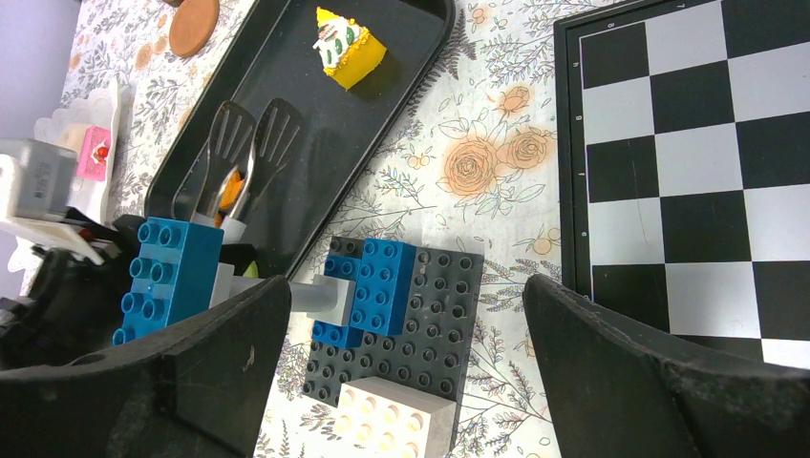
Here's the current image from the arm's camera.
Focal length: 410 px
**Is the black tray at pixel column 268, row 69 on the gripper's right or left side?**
Left, judging by the image.

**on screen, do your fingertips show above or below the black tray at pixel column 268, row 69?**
In the picture, the fingertips are below the black tray at pixel column 268, row 69.

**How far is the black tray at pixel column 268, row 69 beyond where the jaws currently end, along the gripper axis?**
0.325 meters along the approach axis.

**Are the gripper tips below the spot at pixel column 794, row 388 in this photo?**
No.

